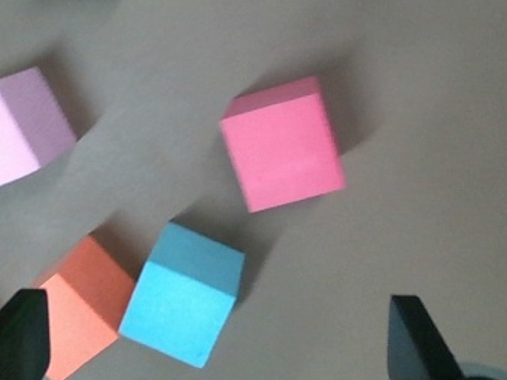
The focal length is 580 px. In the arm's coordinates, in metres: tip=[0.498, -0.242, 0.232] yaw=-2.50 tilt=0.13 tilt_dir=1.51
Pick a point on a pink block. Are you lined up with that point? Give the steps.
Pink block: at (276, 128)
Spot straight below the gripper: (265, 154)
Error right in the picture ≈ 0.007 m
Error up in the picture ≈ 0.016 m
Picture right, in the arm's axes = (cos(yaw), sin(yaw)) = (cos(-2.50), sin(-2.50)) = (-0.801, -0.598)
Picture up, in the arm's axes = (-sin(yaw), cos(yaw)) = (0.598, -0.801)
Move = error right * picture right + error up * picture up = 0.007 * (-0.801, -0.598) + 0.016 * (0.598, -0.801) = (0.004, -0.017) m
New position = tip + move = (0.498, -0.242) + (0.004, -0.017) = (0.502, -0.259) m
Distance to move = sqrt(0.004^2 + (-0.017)^2) = 0.017 m
Lined up (within 0.02 m)? 0.017 < 0.02, so yes
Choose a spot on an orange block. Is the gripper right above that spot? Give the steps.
Orange block: at (88, 286)
Spot straight below the gripper: (265, 154)
Error right in the picture ≈ -0.123 m
Error up in the picture ≈ -0.100 m
Picture right, in the arm's axes = (cos(yaw), sin(yaw)) = (cos(-2.50), sin(-2.50)) = (-0.801, -0.598)
Picture up, in the arm's axes = (-sin(yaw), cos(yaw)) = (0.598, -0.801)
Move = error right * picture right + error up * picture up = -0.123 * (-0.801, -0.598) + (-0.100) * (0.598, -0.801) = (0.039, 0.154) m
New position = tip + move = (0.498, -0.242) + (0.039, 0.154) = (0.537, -0.088) m
Distance to move = sqrt(0.039^2 + 0.154^2) = 0.159 m
Lined up (within 0.02 m)? 0.159 >= 0.02, so no
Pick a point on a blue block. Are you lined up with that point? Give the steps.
Blue block: at (187, 286)
Spot straight below the gripper: (265, 154)
Error right in the picture ≈ -0.051 m
Error up in the picture ≈ -0.087 m
Picture right, in the arm's axes = (cos(yaw), sin(yaw)) = (cos(-2.50), sin(-2.50)) = (-0.801, -0.598)
Picture up, in the arm's axes = (-sin(yaw), cos(yaw)) = (0.598, -0.801)
Move = error right * picture right + error up * picture up = -0.051 * (-0.801, -0.598) + (-0.087) * (0.598, -0.801) = (-0.011, 0.100) m
New position = tip + move = (0.498, -0.242) + (-0.011, 0.100) = (0.487, -0.142) m
Distance to move = sqrt((-0.011)^2 + 0.100^2) = 0.101 m
Lined up (within 0.02 m)? 0.101 >= 0.02, so no
